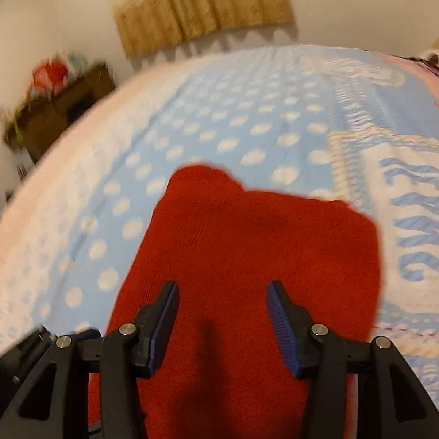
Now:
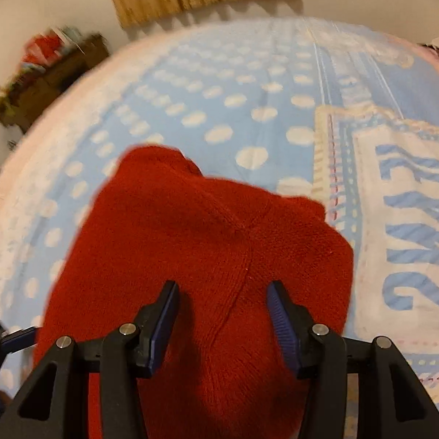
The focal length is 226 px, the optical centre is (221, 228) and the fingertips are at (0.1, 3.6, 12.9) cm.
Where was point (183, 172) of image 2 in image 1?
[230, 186]
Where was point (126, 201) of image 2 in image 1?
[181, 213]
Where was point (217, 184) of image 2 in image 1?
[259, 195]
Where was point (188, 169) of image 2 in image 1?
[234, 184]
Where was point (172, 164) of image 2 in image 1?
[219, 180]
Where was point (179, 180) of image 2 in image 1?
[226, 193]
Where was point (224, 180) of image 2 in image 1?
[265, 191]
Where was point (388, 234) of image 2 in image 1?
[395, 226]
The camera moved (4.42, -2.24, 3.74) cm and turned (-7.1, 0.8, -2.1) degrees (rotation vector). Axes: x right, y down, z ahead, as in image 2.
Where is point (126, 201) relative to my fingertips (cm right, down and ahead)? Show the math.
In image 1: (181, 213)
Lens distortion: too large to triangulate
Depth by eye: about 15.7 cm
Right of the camera: about -7.0 cm
Down from the camera: about -2.0 cm
Offset = (right, down, depth) - fingertips = (-7.0, -2.0, 15.7) - (0.1, 3.6, 12.9) = (-7.1, -5.6, 2.8) cm
Between the fingers? no
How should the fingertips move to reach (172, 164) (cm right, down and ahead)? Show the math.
In image 1: (219, 180)
Lens distortion: too large to triangulate
Depth by eye: about 18.0 cm
Right of the camera: about -4.1 cm
Down from the camera: about -5.4 cm
Offset = (right, down, depth) - fingertips = (-4.1, -5.4, 18.0) - (0.1, 3.6, 12.9) = (-4.2, -9.0, 5.1) cm
Between the fingers? no
